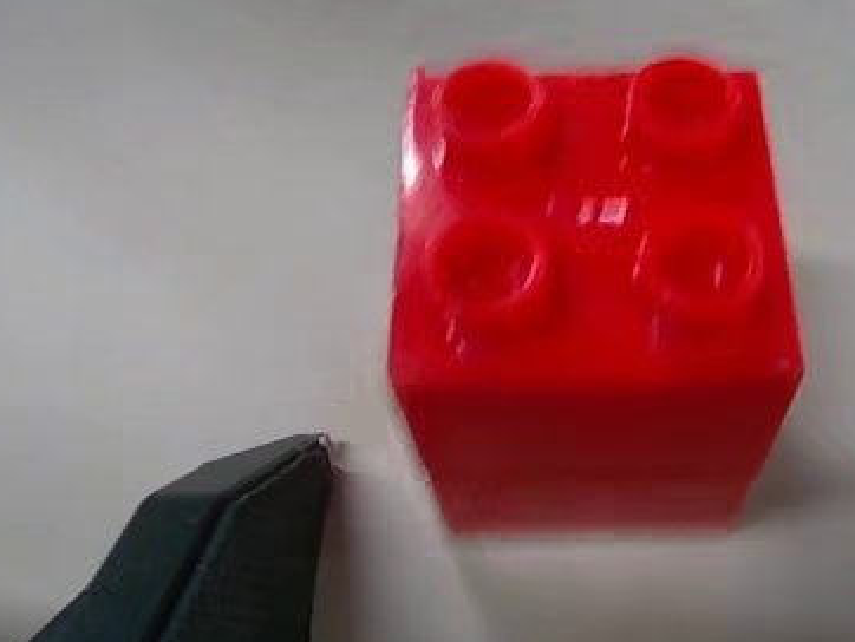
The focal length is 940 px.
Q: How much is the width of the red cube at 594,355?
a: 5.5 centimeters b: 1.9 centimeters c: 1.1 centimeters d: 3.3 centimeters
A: d
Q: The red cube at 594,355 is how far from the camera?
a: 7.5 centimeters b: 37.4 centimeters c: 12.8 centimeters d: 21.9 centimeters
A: a
